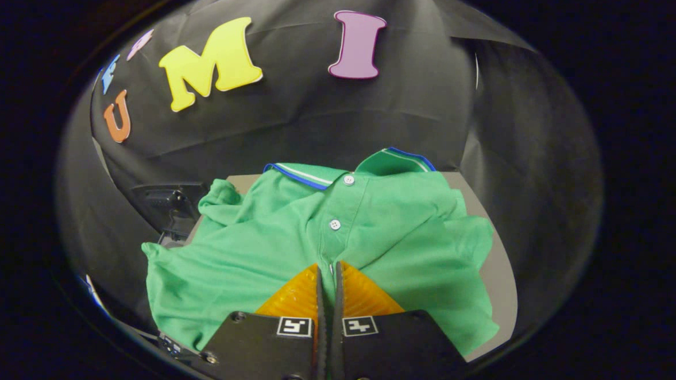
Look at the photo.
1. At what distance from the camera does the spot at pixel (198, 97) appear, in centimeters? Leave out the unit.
38.5
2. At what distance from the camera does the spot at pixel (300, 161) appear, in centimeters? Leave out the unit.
64.7
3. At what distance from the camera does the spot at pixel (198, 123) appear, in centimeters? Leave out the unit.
46.2
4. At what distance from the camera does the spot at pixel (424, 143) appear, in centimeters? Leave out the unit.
56.0
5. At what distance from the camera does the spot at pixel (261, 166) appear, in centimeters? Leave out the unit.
64.9
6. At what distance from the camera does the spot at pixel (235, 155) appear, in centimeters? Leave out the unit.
59.3
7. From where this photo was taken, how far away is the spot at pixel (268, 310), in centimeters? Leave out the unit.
7.0
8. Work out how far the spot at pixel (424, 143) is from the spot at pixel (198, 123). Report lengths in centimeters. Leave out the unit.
78.7
